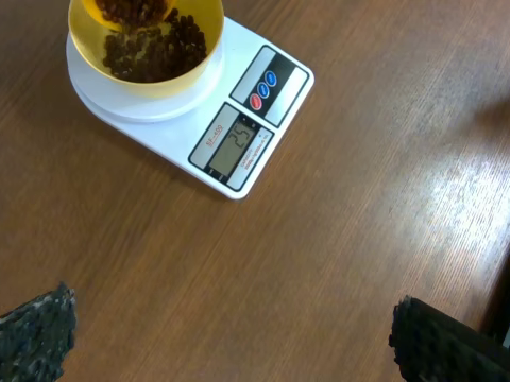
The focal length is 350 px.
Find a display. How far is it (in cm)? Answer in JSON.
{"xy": [240, 136], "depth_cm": 32.2}
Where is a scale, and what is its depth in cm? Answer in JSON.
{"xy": [214, 127], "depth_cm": 31.8}
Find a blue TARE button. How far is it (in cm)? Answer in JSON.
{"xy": [271, 77], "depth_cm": 33.5}
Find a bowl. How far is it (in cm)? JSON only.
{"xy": [88, 32], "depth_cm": 28.0}
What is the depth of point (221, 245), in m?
0.319
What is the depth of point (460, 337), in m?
0.072
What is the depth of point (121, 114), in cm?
30.2
